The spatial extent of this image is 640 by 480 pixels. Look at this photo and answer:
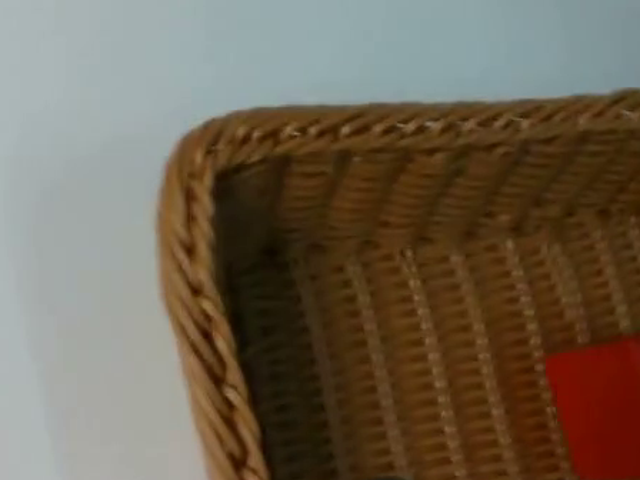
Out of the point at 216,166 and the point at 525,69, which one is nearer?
the point at 216,166

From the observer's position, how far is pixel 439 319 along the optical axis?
0.334 m

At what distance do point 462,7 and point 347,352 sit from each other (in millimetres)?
168

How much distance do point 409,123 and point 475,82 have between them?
10.9 centimetres

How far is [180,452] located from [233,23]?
16.3cm

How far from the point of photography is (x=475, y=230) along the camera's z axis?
1.145ft

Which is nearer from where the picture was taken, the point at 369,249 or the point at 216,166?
the point at 216,166

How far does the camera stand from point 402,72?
0.366m

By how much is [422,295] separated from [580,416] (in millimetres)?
76

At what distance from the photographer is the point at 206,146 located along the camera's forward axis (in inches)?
9.99

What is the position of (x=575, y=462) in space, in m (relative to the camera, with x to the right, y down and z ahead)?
(0.098, 0.086, 0.336)

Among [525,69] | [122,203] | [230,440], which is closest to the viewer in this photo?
[230,440]

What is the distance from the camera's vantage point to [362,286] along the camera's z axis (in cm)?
32.5

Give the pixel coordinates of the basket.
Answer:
[206,356]

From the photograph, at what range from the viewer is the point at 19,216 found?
0.939 feet

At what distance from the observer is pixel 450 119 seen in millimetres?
289

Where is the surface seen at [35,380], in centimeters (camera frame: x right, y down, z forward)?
(-8.9, 4.4, 27.2)

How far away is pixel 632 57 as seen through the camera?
1.382 ft
